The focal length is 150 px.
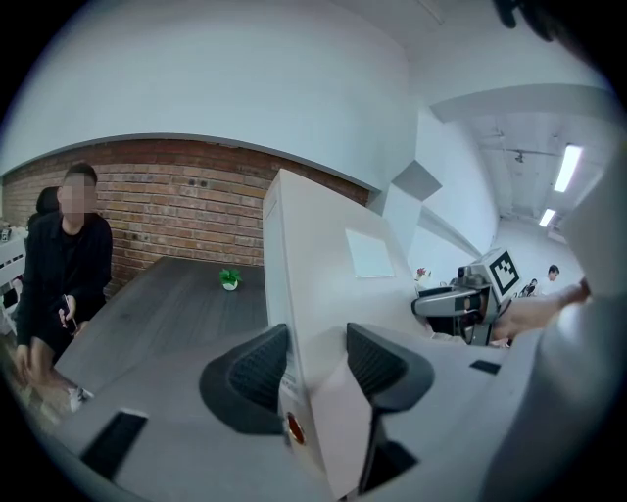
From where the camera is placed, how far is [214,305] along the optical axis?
48.0cm

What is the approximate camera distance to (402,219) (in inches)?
38.53

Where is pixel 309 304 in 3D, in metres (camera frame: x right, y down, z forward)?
(-0.003, 0.037, 0.100)

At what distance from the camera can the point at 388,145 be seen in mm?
839

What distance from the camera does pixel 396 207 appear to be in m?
0.933

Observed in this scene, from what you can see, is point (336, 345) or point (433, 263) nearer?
point (336, 345)

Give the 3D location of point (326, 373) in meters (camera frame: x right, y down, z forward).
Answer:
(0.009, 0.083, 0.084)

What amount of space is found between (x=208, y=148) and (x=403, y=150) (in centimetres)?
116.9

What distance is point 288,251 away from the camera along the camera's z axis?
0.107m

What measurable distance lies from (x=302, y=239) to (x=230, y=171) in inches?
34.54

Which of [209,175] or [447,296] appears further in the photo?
[209,175]

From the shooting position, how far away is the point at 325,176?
0.907 meters

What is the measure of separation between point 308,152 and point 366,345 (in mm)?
861

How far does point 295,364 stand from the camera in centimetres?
8.1

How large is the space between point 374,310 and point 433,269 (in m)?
2.207

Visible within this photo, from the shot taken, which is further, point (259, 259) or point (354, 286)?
point (259, 259)

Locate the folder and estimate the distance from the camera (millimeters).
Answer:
[323,284], 110 millimeters

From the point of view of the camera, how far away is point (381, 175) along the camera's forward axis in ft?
2.948
